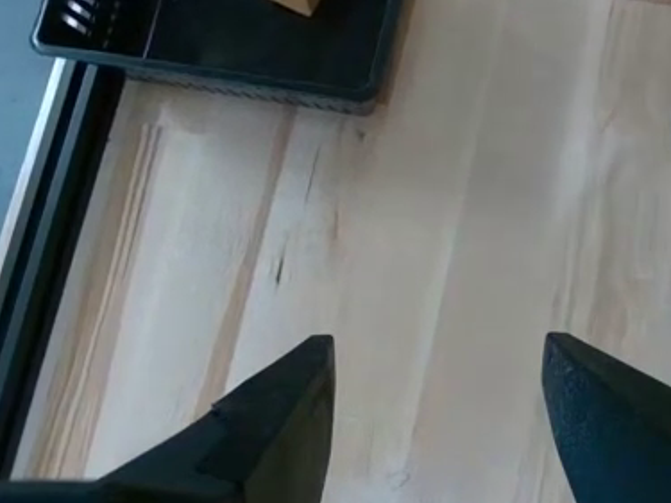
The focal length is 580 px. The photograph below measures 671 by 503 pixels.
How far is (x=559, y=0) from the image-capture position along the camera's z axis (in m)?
0.260

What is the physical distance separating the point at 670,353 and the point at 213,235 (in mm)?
209

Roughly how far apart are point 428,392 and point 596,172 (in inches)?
4.74

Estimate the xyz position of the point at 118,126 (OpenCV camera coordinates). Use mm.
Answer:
(-109, -64, 308)

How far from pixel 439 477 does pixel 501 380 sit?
4.8 cm

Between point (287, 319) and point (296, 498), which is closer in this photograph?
point (296, 498)

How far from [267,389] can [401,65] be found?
8.83 inches

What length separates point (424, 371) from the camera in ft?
0.813

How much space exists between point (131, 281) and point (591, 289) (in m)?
0.213

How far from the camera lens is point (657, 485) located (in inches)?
2.55

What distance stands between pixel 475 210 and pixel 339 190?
63 millimetres

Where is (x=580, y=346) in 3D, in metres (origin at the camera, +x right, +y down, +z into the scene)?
(0.042, 0.016, 0.095)

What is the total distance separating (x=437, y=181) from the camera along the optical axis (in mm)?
260

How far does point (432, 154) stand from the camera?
26.3cm

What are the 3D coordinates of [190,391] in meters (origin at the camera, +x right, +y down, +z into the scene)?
(-0.066, 0.064, 0.274)

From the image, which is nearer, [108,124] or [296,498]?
[296,498]

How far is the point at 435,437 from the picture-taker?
9.52 inches

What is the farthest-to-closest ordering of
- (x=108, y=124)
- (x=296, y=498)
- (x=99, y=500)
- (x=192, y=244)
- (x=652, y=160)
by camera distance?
(x=108, y=124) → (x=192, y=244) → (x=652, y=160) → (x=296, y=498) → (x=99, y=500)

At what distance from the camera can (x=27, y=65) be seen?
1265mm

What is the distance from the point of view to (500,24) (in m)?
0.265

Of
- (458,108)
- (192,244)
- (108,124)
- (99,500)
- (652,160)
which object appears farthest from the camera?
(108,124)

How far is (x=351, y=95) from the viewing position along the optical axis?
0.228m

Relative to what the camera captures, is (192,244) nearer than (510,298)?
No
